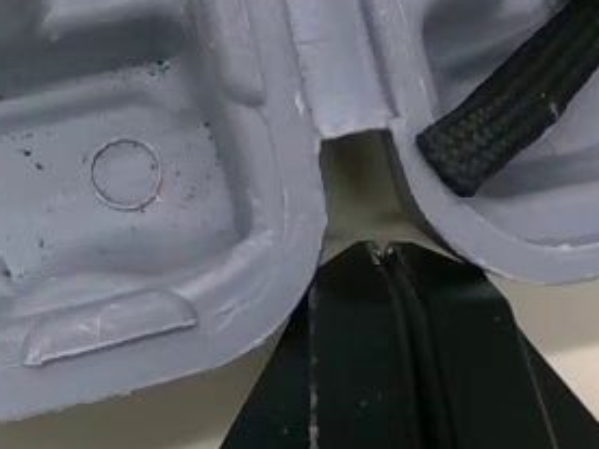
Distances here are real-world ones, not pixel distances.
pixel 44,283 ↔ pixel 593,189 distance - 6.0 cm
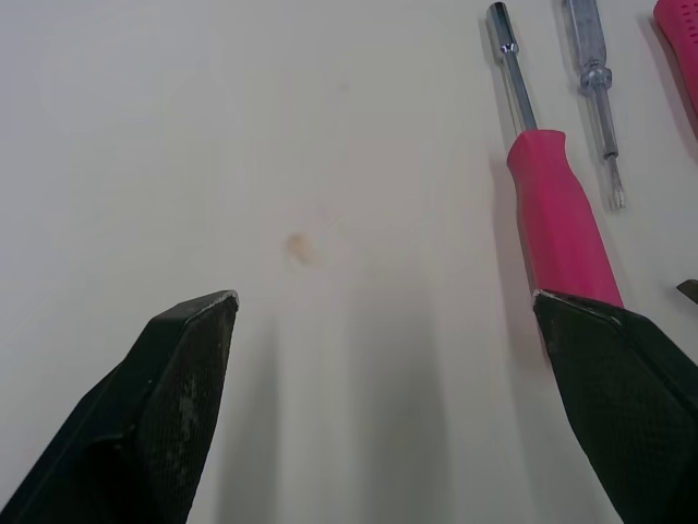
pixel 465,142 ↔ pixel 209,314 distance - 12.5 cm
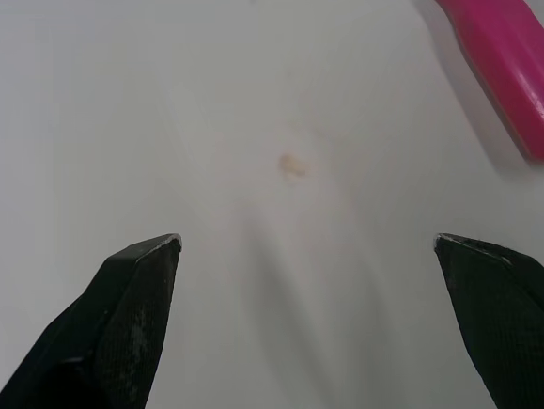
pixel 455,281 ↔ pixel 328,366 distance - 6.5 cm
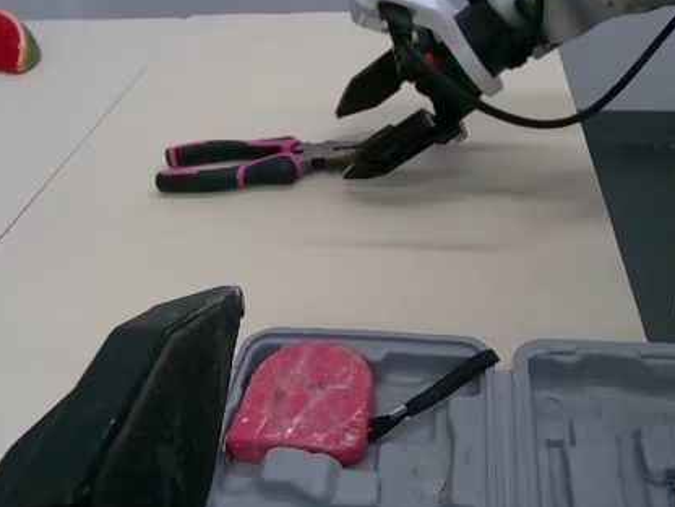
pixel 198,447 ↔ pixel 601,444 distance - 21.6 cm
